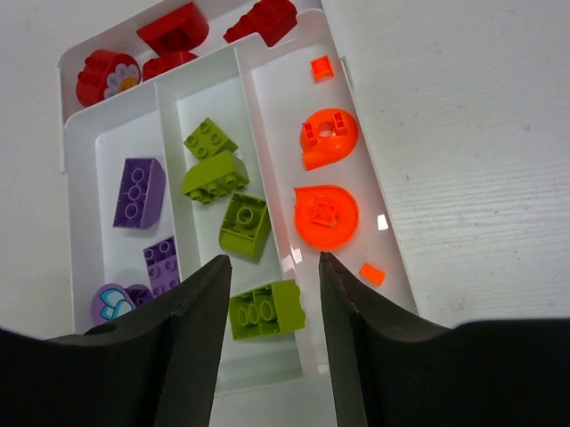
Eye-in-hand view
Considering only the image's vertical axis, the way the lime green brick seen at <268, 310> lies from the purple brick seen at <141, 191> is down.
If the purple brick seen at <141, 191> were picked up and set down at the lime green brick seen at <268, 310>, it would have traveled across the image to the right.
